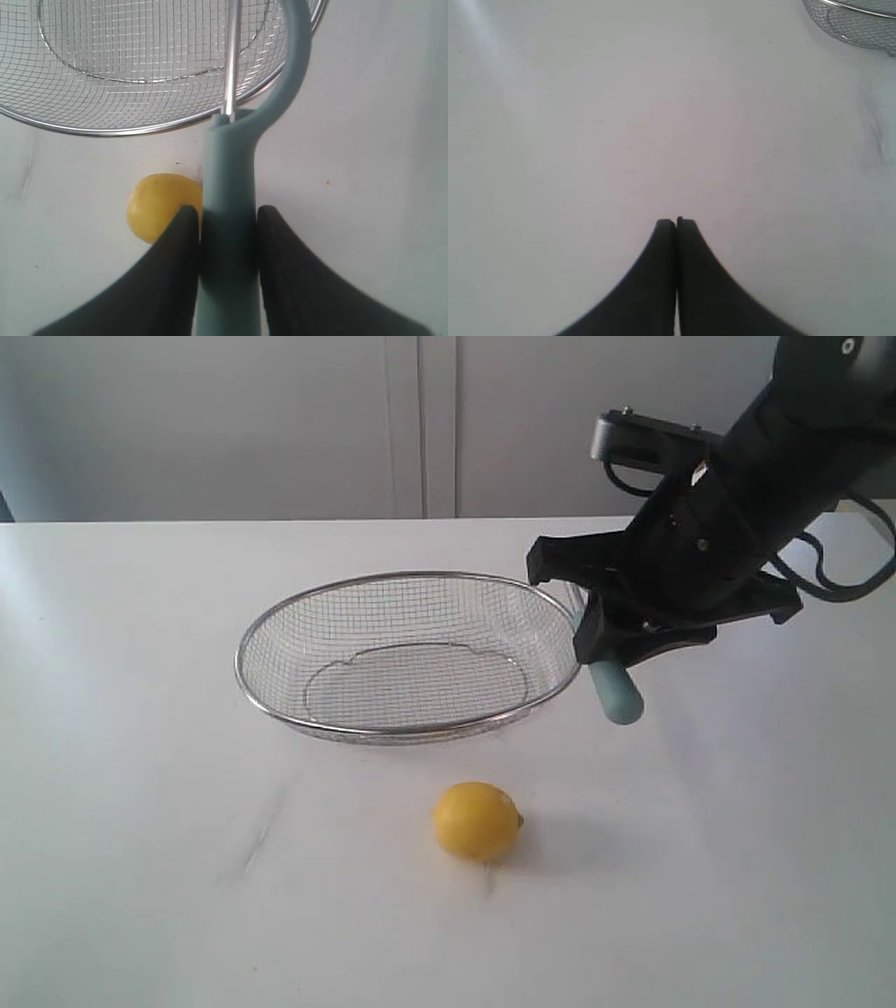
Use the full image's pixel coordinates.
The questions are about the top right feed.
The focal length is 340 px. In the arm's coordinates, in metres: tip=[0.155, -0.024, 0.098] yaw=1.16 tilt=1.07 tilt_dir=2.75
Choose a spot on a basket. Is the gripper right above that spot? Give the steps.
Basket: at (861, 27)
Going straight down, the gripper lands at: (679, 328)
Error right in the picture: about 0.167 m
Error up in the picture: about 0.234 m
Picture right, in the arm's axes = (cos(yaw), sin(yaw)) = (cos(1.16), sin(1.16)) = (0.399, 0.917)
Picture up, in the arm's axes = (-sin(yaw), cos(yaw)) = (-0.917, 0.399)
Move = error right * picture right + error up * picture up = 0.167 * (0.399, 0.917) + 0.234 * (-0.917, 0.399) = (-0.148, 0.247) m
Goal = tip + move = (0.155, -0.024) + (-0.148, 0.247) = (0.007, 0.223) m
Length of the move = sqrt((-0.148)^2 + 0.247^2) = 0.288 m
Lined up (within 0.02 m)? 0.288 >= 0.02, so no
